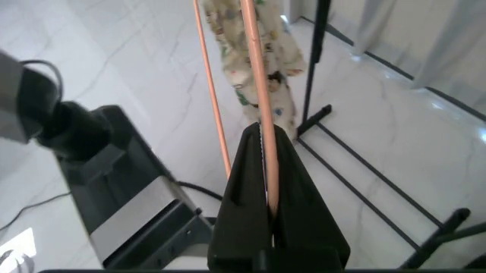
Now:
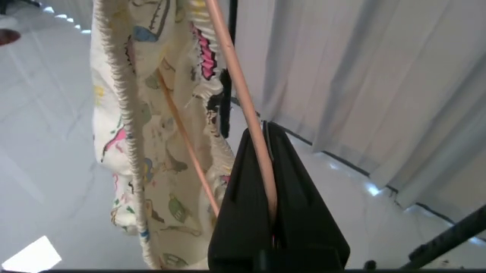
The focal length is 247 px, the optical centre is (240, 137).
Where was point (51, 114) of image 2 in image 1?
[153, 43]
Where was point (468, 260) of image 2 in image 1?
out of view
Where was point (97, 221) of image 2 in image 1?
[194, 136]
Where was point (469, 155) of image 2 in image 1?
out of view
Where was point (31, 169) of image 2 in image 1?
[143, 90]
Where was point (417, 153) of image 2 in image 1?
out of view
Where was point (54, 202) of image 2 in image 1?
[161, 118]
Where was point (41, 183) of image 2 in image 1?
[151, 102]
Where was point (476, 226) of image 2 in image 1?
out of view
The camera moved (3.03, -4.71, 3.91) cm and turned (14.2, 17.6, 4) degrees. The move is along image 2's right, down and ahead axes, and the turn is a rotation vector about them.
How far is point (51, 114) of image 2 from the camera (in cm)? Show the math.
Match in image 1: (153, 43)
Lens distortion: small
Without the rotation = (153, 43) rotated by (-14.2, -17.6, -4) degrees = (58, 108)
Parallax in x = 58 - 51 = 7 px, too small to triangulate
Depth ≈ 163.0 cm
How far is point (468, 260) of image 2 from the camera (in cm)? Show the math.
Match in image 1: out of view, so can't triangulate
Depth ≈ 114.3 cm
